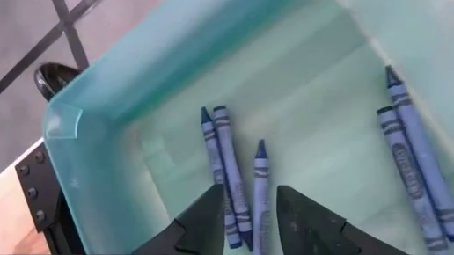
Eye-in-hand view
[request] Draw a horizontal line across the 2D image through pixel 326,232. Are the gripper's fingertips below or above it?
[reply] above
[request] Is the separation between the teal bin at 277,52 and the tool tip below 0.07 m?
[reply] no
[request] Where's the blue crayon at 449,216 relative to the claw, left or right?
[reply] right
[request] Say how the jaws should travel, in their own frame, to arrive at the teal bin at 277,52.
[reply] 0.022 m to the right, then 0.051 m up, then 0.092 m forward
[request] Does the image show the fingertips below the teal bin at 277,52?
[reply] yes
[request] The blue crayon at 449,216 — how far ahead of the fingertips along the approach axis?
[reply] roughly 0.023 m
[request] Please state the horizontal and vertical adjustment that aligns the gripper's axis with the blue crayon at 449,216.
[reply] 0.100 m to the right, then 0.024 m down
